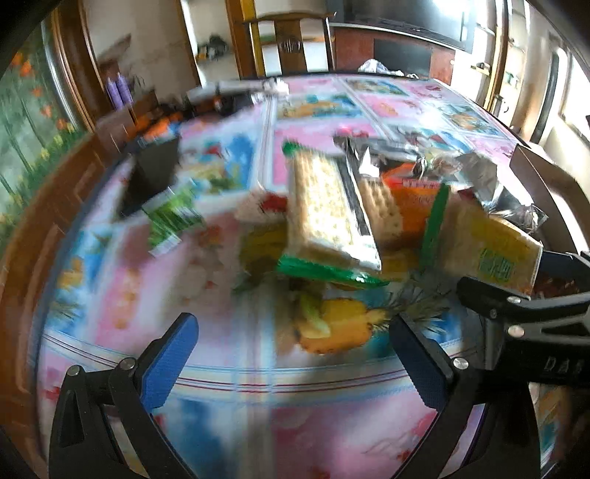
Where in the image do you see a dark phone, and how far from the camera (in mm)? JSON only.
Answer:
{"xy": [151, 177], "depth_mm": 225}

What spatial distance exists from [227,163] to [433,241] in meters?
0.211

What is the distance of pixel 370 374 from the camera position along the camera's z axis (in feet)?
0.343

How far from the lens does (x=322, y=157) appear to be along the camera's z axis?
15.6 centimetres

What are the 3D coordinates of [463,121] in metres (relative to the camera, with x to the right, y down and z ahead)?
(0.318, -0.237, 0.285)

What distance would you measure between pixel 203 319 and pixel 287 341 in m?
0.055

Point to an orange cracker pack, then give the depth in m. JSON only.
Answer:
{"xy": [401, 206], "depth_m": 0.144}

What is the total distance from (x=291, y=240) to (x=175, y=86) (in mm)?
1737

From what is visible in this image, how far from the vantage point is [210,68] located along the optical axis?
1004 millimetres

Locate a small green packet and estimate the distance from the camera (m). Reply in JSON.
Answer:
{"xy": [173, 217], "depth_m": 0.153}

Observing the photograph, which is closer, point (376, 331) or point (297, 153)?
point (376, 331)

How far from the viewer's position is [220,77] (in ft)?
3.585

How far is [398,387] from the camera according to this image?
0.098 meters

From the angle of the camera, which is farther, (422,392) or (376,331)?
(376,331)

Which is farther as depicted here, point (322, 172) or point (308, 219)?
point (322, 172)

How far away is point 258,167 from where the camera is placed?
0.713 ft

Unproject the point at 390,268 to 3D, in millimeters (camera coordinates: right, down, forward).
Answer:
(64, 13, 141)

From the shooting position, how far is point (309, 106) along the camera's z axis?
1.019 ft

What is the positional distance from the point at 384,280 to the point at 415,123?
0.273m

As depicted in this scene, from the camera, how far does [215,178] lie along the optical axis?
21.5 centimetres
